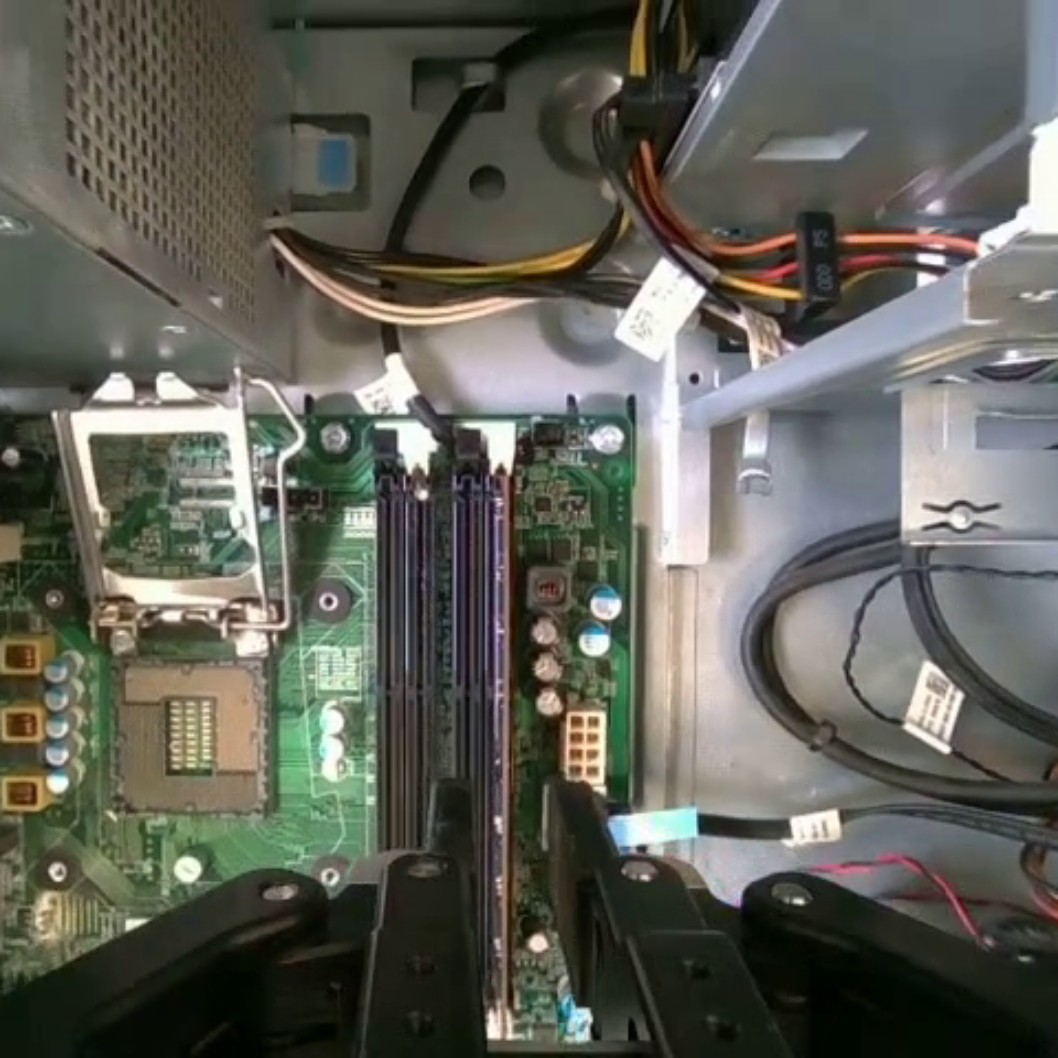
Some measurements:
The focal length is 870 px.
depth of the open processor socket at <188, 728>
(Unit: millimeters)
236 mm.

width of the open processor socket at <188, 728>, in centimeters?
4.0 cm.

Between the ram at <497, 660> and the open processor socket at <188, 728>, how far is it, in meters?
0.088 m.

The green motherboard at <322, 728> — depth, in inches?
9.0 in.

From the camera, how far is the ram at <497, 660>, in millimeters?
212 mm.

